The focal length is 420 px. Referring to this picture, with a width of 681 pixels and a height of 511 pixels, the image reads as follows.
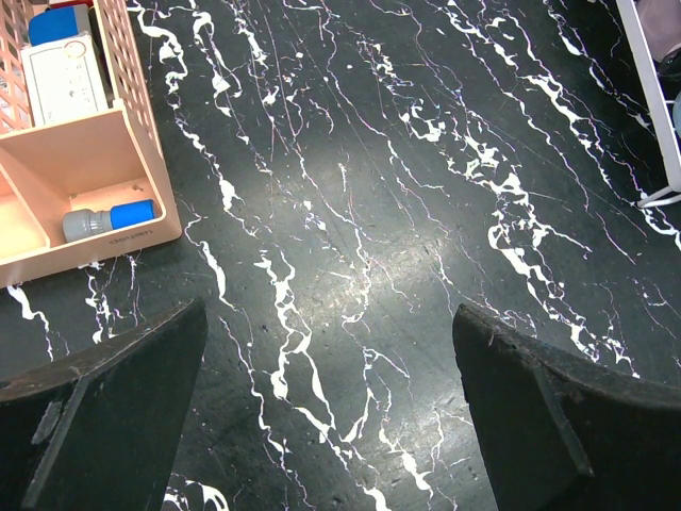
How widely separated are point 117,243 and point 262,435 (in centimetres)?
17.9

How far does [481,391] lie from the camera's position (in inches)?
4.69

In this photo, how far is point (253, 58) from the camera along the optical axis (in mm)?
391

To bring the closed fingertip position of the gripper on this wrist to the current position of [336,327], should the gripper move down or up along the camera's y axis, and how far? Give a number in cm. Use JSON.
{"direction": "down", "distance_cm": 3.5}

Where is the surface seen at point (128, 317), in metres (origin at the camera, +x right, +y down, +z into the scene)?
(-0.158, 0.046, 0.321)

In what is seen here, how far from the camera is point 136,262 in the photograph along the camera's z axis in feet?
1.091

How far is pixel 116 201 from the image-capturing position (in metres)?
0.342

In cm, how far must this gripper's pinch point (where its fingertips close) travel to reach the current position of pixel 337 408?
18.7

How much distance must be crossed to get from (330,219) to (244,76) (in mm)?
162

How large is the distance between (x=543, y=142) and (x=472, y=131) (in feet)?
0.218

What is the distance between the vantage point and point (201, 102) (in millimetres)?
375

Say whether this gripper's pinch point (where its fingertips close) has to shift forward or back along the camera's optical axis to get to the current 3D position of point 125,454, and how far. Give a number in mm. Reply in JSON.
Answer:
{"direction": "back", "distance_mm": 56}

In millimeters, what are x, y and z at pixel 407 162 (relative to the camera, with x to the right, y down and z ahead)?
(66, -85, 370)

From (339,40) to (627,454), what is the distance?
41.8 centimetres

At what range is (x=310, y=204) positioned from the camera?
35.4 centimetres

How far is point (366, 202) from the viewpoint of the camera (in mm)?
357

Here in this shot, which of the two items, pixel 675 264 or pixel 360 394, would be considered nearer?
pixel 360 394

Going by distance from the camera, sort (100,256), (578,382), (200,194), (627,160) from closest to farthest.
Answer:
(578,382) < (100,256) < (200,194) < (627,160)

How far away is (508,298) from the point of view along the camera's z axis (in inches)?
13.44

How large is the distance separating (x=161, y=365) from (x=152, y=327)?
0.42 inches

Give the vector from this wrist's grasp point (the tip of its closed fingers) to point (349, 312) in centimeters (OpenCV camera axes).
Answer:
(1.5, 2.4, 18.2)

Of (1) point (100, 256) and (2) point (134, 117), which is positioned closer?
(2) point (134, 117)

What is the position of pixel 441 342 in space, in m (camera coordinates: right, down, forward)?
(0.085, 0.066, 0.329)

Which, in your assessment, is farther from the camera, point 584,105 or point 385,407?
point 584,105

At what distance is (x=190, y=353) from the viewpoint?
0.135m

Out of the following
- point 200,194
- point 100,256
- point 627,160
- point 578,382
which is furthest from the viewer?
point 627,160

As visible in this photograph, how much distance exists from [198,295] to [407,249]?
172 millimetres
